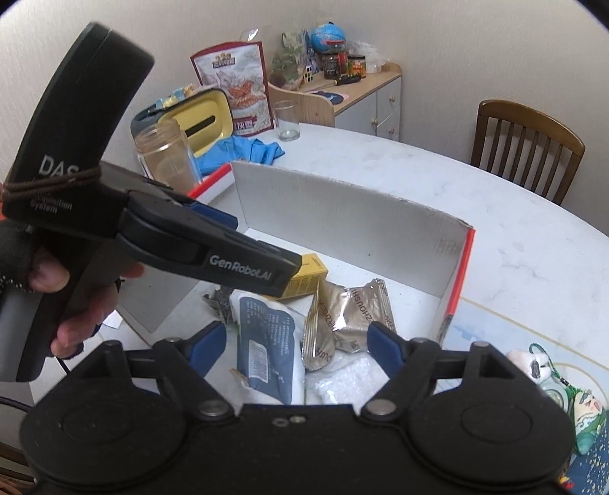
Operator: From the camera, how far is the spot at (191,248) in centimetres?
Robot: 10.4 cm
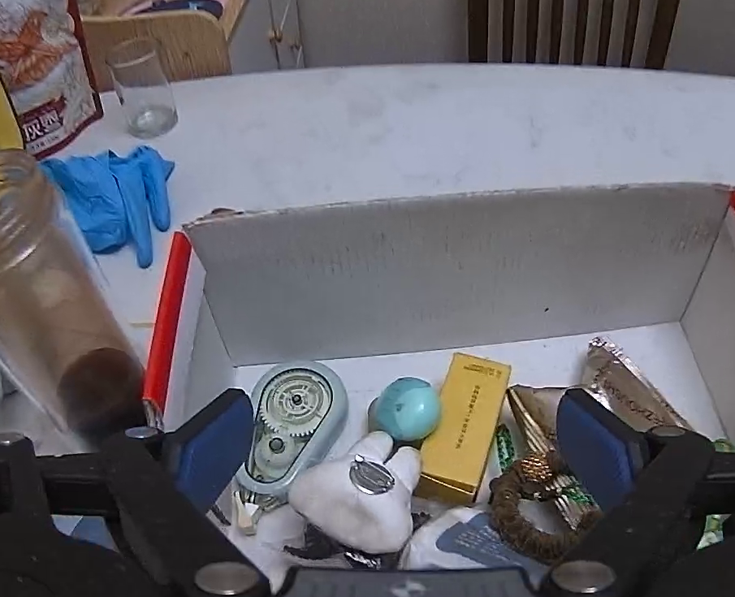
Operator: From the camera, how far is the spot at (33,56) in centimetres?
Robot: 45.3 cm
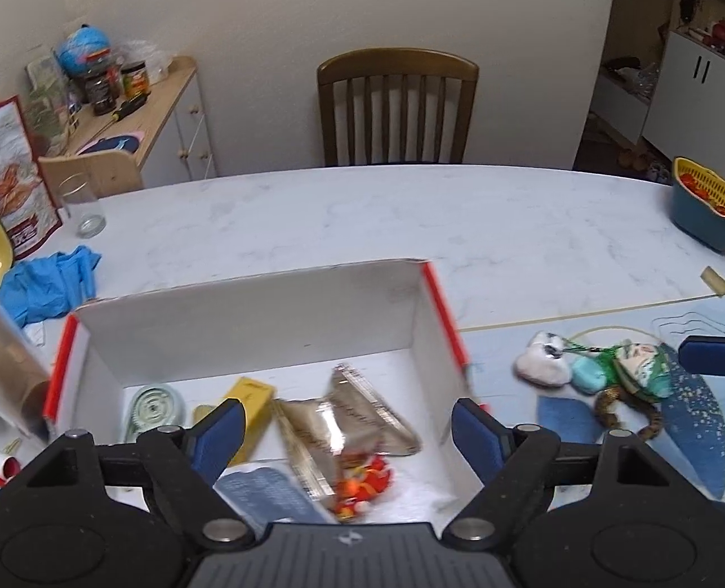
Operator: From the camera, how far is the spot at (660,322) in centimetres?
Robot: 41.1 cm
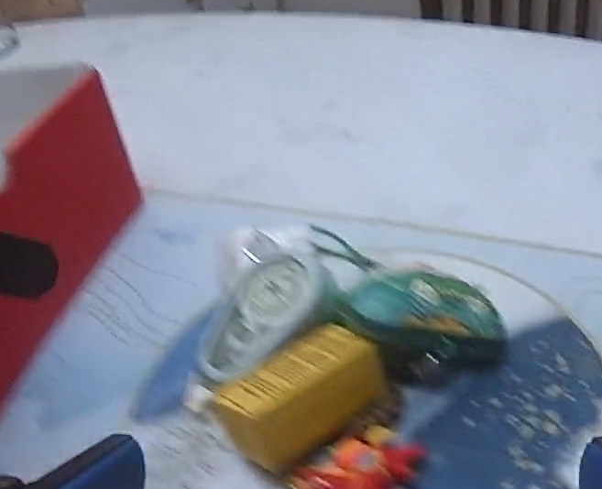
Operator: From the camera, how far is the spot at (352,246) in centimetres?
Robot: 41.0 cm
